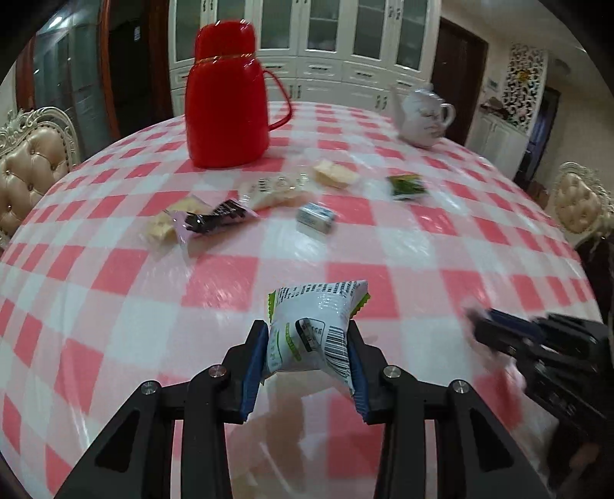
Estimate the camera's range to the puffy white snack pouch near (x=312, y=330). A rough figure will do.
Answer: The depth is 0.09 m.
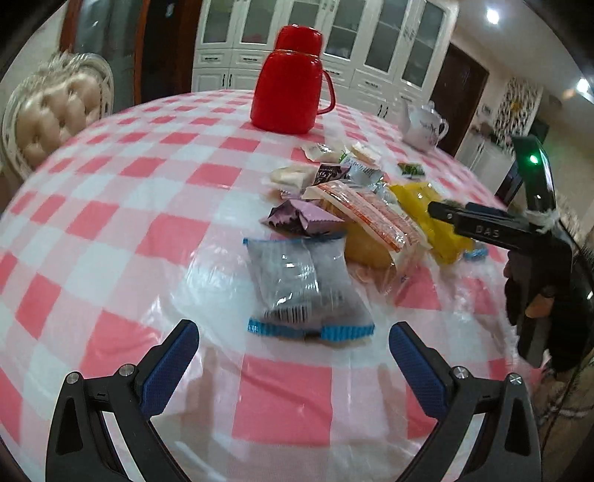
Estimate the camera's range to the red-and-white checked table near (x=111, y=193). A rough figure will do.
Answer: The depth is 0.20 m.
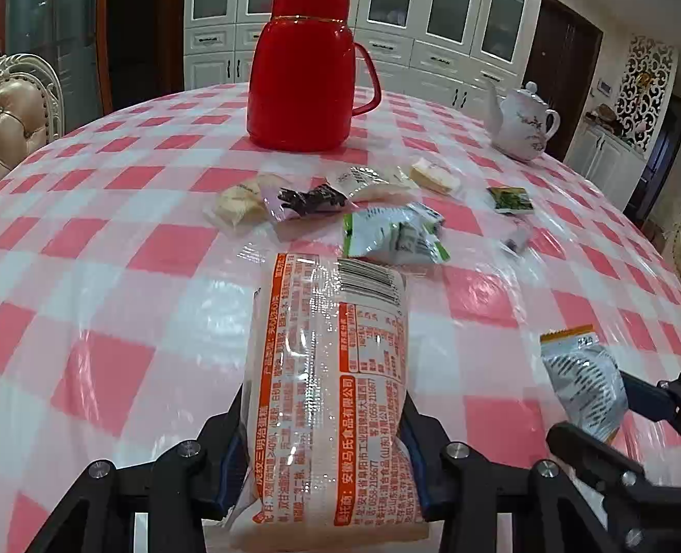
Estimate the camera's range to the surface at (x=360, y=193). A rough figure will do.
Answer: The depth is 0.28 m.
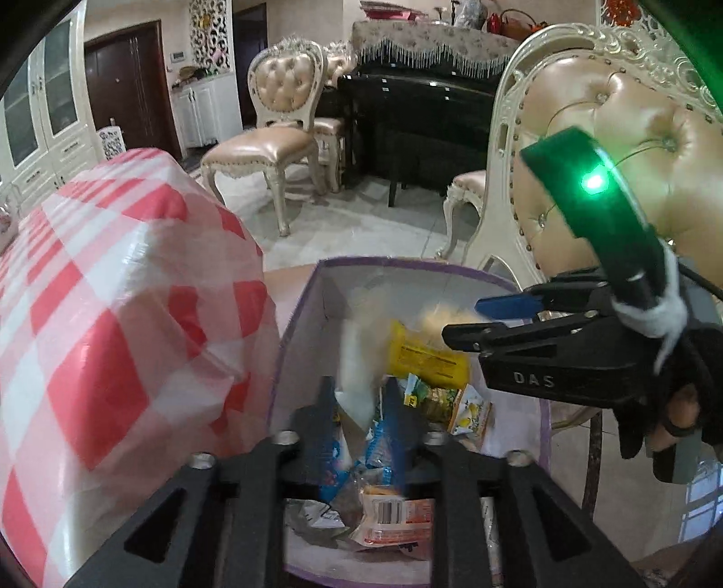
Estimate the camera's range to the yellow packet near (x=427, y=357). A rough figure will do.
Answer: The depth is 0.32 m.
